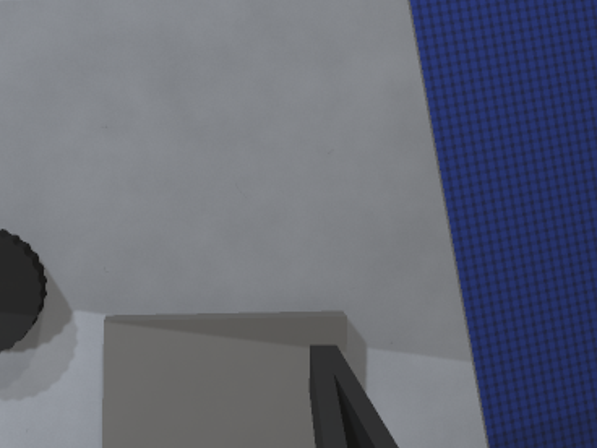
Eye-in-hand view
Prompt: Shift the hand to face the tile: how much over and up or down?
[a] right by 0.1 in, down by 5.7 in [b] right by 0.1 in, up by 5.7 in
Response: a

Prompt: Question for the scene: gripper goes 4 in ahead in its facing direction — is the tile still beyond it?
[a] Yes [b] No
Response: a

